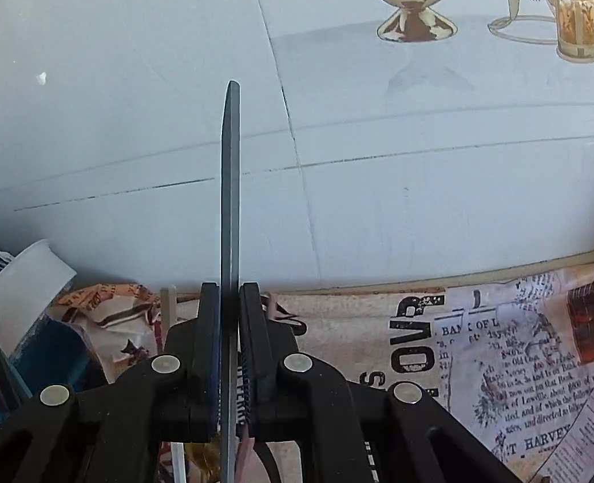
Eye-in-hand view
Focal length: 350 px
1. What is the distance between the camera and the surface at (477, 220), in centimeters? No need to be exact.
27 centimeters.
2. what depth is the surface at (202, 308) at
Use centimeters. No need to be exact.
10 centimeters.
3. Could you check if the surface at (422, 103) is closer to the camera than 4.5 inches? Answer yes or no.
No.
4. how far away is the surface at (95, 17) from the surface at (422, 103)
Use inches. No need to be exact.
9 inches.
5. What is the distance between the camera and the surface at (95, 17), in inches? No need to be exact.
7 inches.
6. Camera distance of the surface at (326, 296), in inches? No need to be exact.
11 inches.
